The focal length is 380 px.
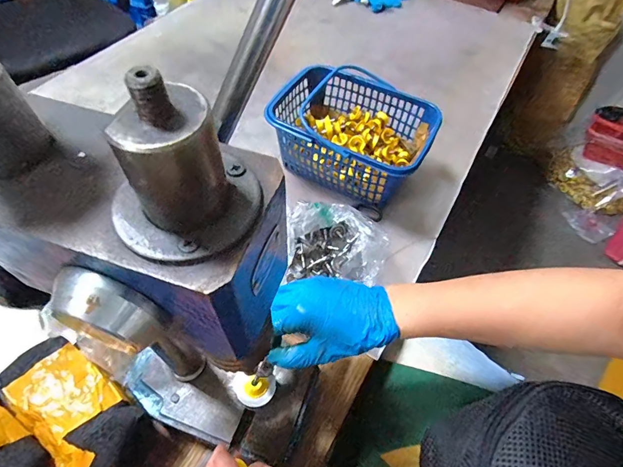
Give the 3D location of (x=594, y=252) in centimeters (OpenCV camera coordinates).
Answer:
(95.4, 6.5, 129.0)

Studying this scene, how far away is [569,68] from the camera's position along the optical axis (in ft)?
4.253

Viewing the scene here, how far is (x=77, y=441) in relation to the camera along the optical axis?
1.145ft

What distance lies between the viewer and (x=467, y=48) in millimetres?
887

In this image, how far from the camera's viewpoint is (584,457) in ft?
1.022

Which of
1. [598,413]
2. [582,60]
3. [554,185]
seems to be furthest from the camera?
[554,185]

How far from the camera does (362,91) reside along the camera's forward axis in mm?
629

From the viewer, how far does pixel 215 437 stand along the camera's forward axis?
0.382m

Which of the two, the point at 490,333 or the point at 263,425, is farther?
the point at 263,425

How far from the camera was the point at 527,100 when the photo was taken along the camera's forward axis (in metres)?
1.399

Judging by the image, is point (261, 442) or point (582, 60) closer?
point (261, 442)

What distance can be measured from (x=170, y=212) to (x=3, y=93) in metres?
0.082

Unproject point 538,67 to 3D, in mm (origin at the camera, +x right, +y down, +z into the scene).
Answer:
(763, -559, 1285)

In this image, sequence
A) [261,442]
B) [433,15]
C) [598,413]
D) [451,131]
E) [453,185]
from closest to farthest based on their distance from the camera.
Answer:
[598,413] < [261,442] < [453,185] < [451,131] < [433,15]

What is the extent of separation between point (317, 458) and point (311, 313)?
0.202 metres

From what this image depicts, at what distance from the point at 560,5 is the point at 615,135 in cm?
51.6

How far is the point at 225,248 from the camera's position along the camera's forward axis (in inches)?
5.23

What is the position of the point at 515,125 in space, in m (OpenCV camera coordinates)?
(0.792, -0.419, 1.484)

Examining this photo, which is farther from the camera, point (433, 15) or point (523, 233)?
point (523, 233)

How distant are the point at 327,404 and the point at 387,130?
433mm

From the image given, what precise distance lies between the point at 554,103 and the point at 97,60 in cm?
147.7

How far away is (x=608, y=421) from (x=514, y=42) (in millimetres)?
892

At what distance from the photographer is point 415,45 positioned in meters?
0.893
